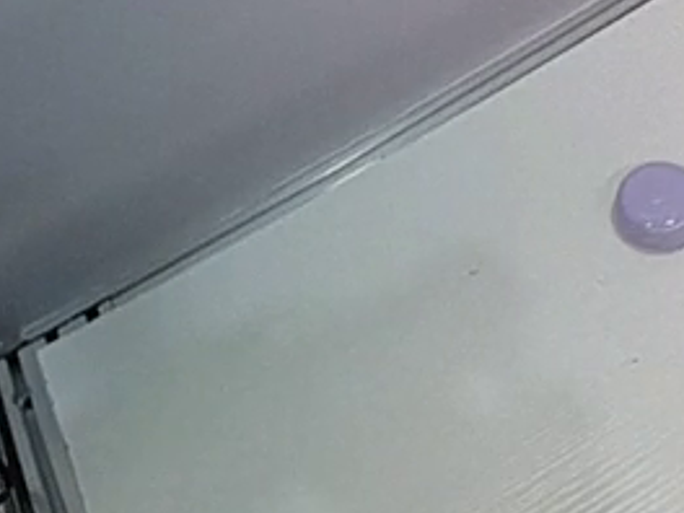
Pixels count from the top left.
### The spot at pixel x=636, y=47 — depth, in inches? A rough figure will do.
21 inches

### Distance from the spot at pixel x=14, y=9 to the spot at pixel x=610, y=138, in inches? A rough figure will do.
13 inches

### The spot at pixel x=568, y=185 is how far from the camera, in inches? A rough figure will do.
19 inches

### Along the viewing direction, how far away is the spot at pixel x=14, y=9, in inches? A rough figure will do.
17 inches

